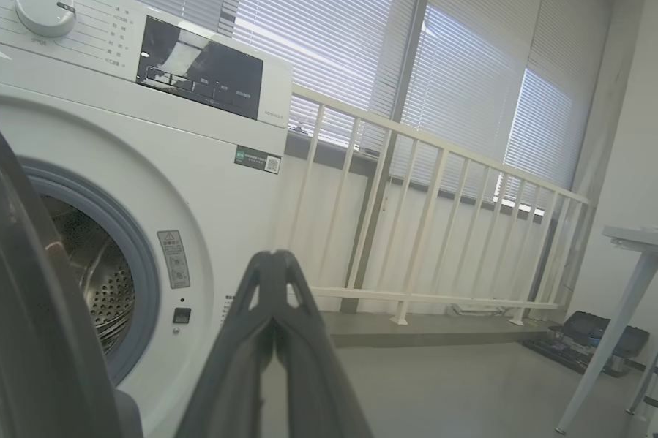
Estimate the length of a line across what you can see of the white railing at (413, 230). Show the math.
Actual size ≈ 76.0 cm
Opposite edges: (389, 300), (446, 141)
Size in the image = √((446 - 389)² + (300 - 141)²) = 169 px
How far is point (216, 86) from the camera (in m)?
0.46
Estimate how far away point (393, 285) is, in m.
1.66
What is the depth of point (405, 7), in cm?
160.2
